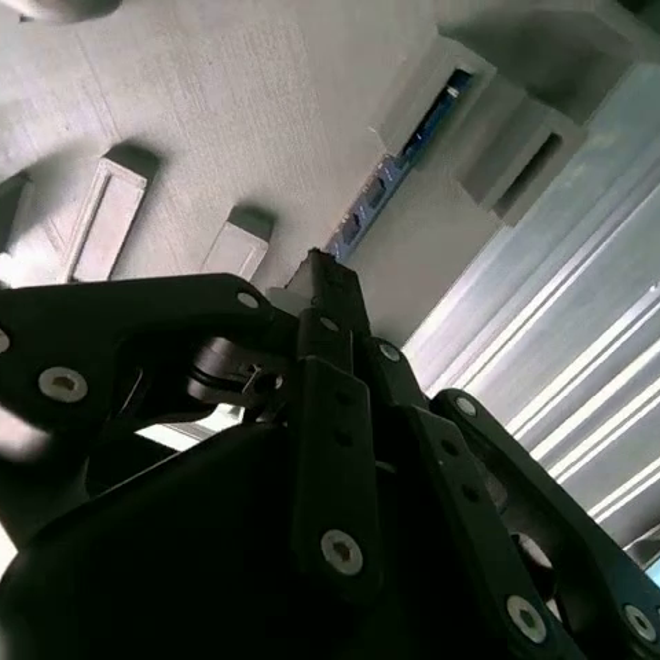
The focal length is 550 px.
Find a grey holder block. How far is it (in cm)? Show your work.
Location: (127, 168)
Endpoints: (82, 207), (129, 227)
Apparent size = √((129 − 82)² + (227 − 207)²) = 51 px
Actual size ≈ 1.7 cm
Distance from the camera = focal length × actual size ÷ apparent size = 550 × 1.7 ÷ 51 = 18.3 cm
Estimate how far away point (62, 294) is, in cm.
9.2
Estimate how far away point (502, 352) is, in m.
0.237
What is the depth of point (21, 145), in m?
0.190
